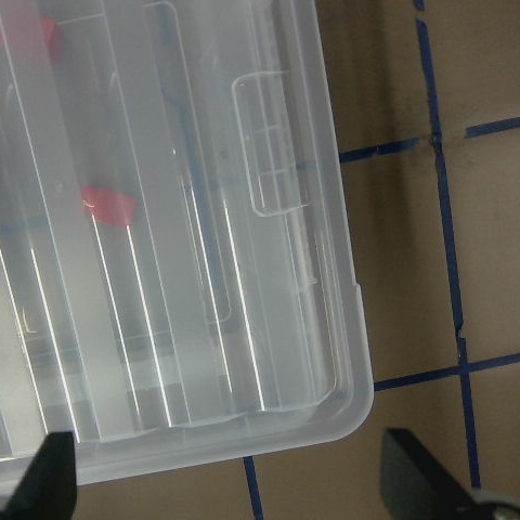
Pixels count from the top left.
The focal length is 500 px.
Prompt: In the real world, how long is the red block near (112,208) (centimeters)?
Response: 4.5cm.

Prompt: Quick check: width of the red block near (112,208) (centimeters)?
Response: 2.9cm.

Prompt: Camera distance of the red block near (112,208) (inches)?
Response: 16.7in.

